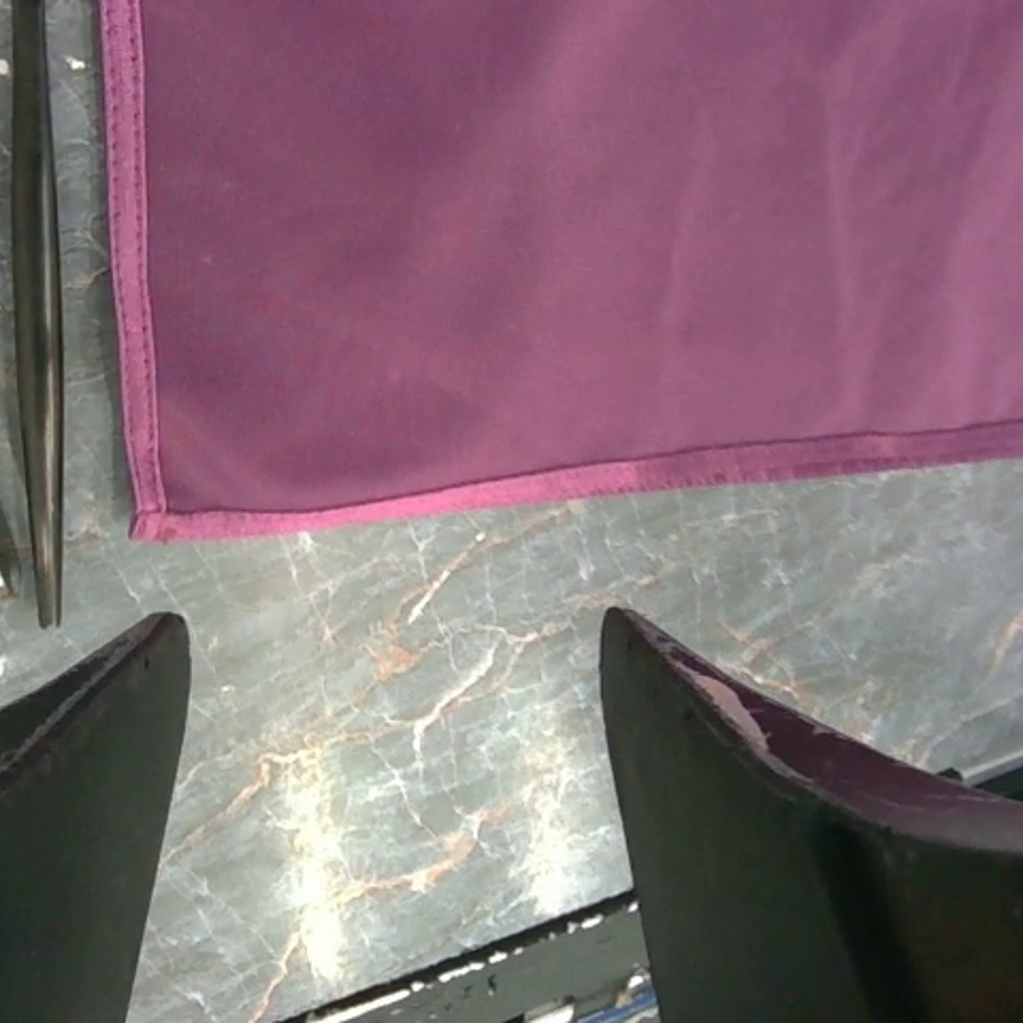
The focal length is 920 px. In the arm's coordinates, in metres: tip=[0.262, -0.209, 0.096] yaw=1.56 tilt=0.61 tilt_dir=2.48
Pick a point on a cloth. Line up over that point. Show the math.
Cloth: pixel (555, 246)
Where the gripper would land: (251, 460)
Gap right in the image ≈ 0.082 m
Gap up in the image ≈ 0.046 m
Image right, in the arm's axes = (cos(yaw), sin(yaw)) = (cos(1.56), sin(1.56)) = (0.011, 1.000)
Image up, in the arm's axes = (-sin(yaw), cos(yaw)) = (-1.000, 0.011)
Move = gap right · image right + gap up · image up = 0.082 · (0.011, 1.000) + 0.046 · (-1.000, 0.011) = (-0.045, 0.083) m
Target = tip + move = (0.262, -0.209) + (-0.045, 0.083) = (0.217, -0.126) m
Length of the move = √((-0.045)² + 0.083²) = 0.094 m
Lined up already (within 0.02 m)? 0.094 ≥ 0.02, so no
